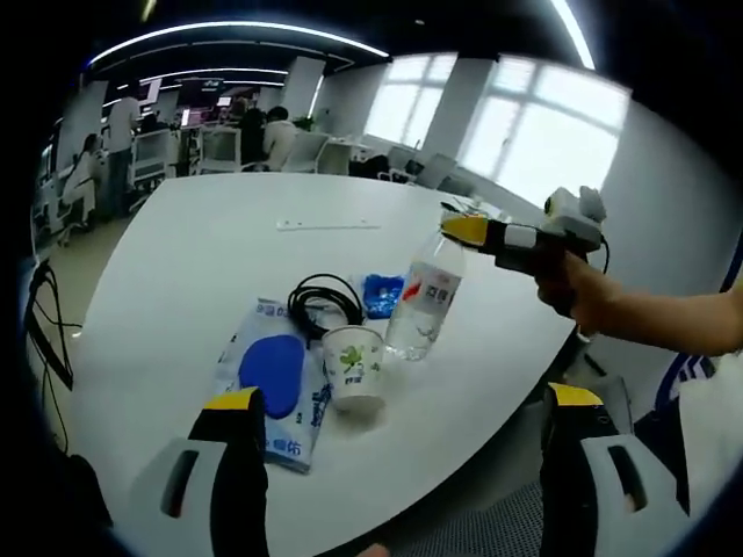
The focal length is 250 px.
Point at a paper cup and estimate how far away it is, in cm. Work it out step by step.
Location: (353, 366)
Edge pixels: (326, 370), (380, 370)
Apparent size = 380 - 326 = 54 px
Actual size ≈ 5.6 cm
Depth = focal length · actual size / apparent size = 250 · 5.6 / 54 = 25.9 cm
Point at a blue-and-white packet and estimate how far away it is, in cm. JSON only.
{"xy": [275, 380], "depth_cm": 23.5}
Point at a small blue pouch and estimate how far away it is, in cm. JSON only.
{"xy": [381, 294], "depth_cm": 42.1}
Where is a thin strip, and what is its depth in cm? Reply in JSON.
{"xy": [327, 224], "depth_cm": 61.7}
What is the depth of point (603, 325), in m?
0.197
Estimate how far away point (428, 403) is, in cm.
28.9
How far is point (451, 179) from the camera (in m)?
2.322
